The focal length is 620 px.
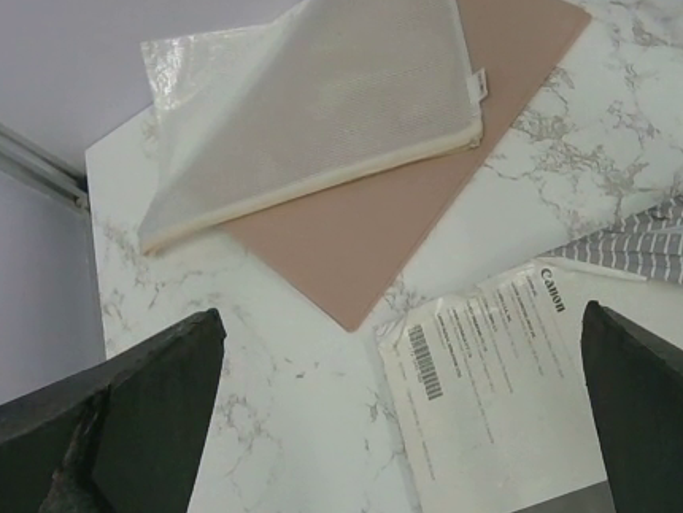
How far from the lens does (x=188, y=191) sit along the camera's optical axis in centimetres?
57.5

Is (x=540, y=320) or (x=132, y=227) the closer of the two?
(x=540, y=320)

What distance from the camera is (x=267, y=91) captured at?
0.581 meters

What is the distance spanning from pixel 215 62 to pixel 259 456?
0.390m

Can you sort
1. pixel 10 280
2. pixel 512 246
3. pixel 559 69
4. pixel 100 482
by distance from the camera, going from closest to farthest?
pixel 100 482
pixel 512 246
pixel 559 69
pixel 10 280

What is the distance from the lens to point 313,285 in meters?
0.481

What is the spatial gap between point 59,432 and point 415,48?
1.573 feet

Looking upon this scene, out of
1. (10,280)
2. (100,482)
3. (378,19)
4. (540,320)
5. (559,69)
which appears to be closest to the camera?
(100,482)

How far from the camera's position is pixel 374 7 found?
0.551 metres

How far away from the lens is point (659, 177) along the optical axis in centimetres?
38.6

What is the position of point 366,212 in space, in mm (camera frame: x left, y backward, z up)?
(-20, -482, 34)

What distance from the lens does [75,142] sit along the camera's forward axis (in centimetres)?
69.8

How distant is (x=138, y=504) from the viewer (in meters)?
0.108

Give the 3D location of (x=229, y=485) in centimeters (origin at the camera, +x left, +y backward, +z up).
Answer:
(7.9, -45.5, -16.3)

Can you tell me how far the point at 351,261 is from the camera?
0.473 m

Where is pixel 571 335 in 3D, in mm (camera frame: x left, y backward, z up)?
(-138, -362, -48)

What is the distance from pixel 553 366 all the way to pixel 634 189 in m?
0.131

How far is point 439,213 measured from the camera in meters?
0.455

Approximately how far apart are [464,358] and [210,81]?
1.308ft

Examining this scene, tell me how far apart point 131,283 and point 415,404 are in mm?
315

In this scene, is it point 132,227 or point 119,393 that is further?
point 132,227

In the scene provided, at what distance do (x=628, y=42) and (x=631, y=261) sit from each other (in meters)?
0.187

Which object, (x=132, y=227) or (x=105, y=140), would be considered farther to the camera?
(x=105, y=140)
